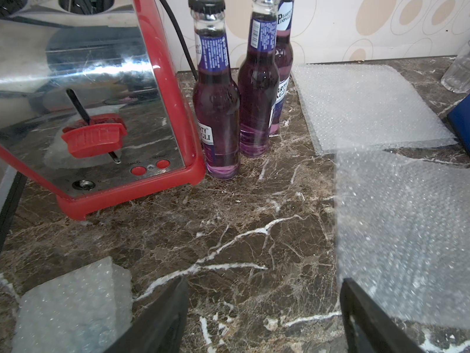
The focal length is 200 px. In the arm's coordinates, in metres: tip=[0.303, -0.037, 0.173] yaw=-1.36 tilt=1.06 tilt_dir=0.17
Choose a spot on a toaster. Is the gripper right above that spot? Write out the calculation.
Toaster: pixel (106, 91)
Where the gripper would land: (252, 306)
Gap right in the picture ≈ -0.136 m
Gap up in the picture ≈ 0.140 m
Picture right, in the arm's axes = (cos(yaw), sin(yaw)) = (cos(-1.36), sin(-1.36)) = (0.209, -0.978)
Picture up, in the arm's axes = (-sin(yaw), cos(yaw)) = (0.978, 0.209)
Move = gap right × picture right + gap up × picture up = -0.136 × (0.209, -0.978) + 0.140 × (0.978, 0.209) = (0.108, 0.162) m
Goal = tip + move = (0.303, -0.037) + (0.108, 0.162) = (0.411, 0.125) m
Length of the move = √(0.108² + 0.162²) = 0.195 m
Lined up (within 0.02 m)? 0.195 ≥ 0.02, so no
